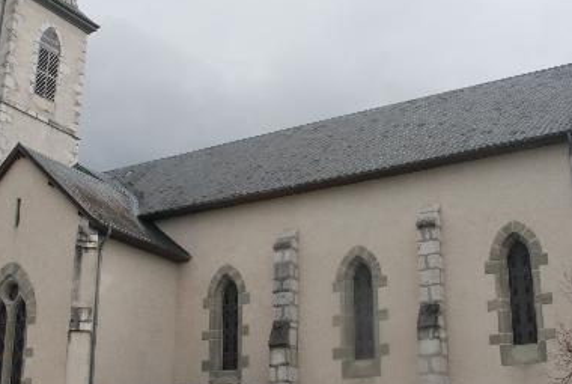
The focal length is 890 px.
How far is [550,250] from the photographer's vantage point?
811 inches

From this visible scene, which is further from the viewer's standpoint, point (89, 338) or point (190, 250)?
point (190, 250)

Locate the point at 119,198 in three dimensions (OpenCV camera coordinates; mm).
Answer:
(-5287, 190, 28286)

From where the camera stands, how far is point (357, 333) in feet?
75.2

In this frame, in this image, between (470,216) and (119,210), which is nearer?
(470,216)

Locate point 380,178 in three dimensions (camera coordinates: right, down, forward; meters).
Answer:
(2.47, -0.36, 23.43)

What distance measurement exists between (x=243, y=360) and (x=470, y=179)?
310 inches

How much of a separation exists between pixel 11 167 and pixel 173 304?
6175mm

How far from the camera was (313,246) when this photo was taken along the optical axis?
944 inches

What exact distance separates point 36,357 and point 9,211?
15.0 ft

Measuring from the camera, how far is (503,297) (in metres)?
20.9

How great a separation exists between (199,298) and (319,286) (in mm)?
4148

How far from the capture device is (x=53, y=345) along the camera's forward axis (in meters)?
23.0

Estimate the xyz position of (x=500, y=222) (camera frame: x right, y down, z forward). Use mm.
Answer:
(5131, 718, 21351)

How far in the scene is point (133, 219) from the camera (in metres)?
26.9

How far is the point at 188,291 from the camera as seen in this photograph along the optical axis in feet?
85.8

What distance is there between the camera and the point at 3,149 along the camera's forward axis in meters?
31.3

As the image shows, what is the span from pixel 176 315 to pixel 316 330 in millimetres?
4980

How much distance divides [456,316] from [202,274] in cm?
806

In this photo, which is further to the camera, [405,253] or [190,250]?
[190,250]

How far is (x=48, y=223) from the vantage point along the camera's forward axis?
2441 cm
